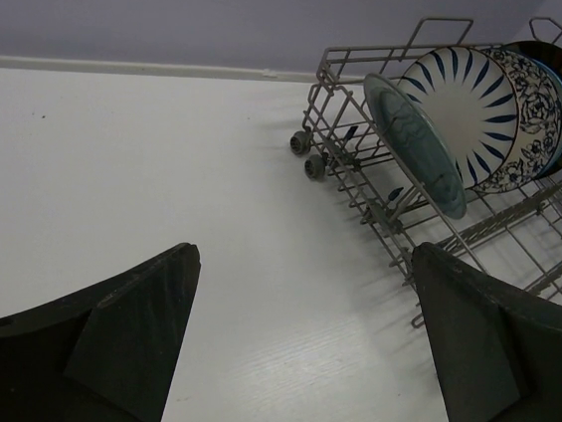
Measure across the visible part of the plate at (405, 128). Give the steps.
Actual size ≈ 19.1 cm
Opposite edges: (364, 79), (466, 201)
Size in the image = √((466 - 364)² + (201 - 79)²) = 159 px
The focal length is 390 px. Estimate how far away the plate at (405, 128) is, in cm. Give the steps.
Distance from the camera = focal length × actual size / size in the image = 390 × 19.1 / 159 = 46.8 cm
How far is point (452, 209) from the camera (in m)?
0.47
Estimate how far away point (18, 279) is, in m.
0.37
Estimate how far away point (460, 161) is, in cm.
54.9
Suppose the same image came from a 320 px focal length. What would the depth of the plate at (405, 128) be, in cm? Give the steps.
Distance from the camera = focal length × actual size / size in the image = 320 × 19.1 / 159 = 38.4 cm
